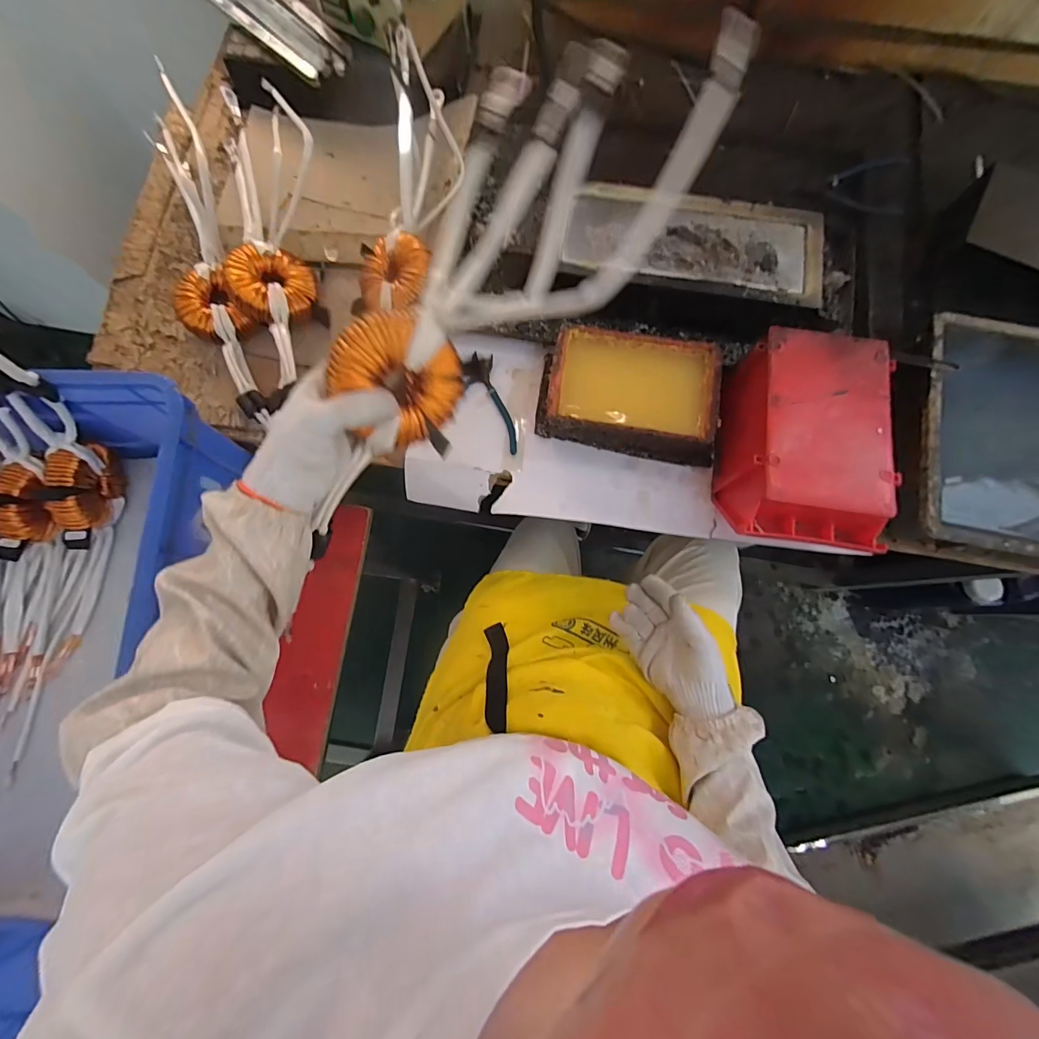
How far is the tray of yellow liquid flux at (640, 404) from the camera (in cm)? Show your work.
Edge pixels: (541, 383), (718, 407)
Real size ≈ 22.6 cm
Apparent size = √((718 - 541)² + (407 - 383)²) = 179 px
Focal length ≈ 450 px
Distance from the camera = focal length × real size / apparent size = 450 × 22.6 / 179 = 56.8 cm
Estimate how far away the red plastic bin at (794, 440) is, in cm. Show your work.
Edge pixels: (804, 329), (804, 542)
Real size ≈ 24.7 cm
Apparent size = 542 - 329 = 213 px
Distance from the camera = focal length × real size / apparent size = 450 × 24.7 / 213 = 52.2 cm
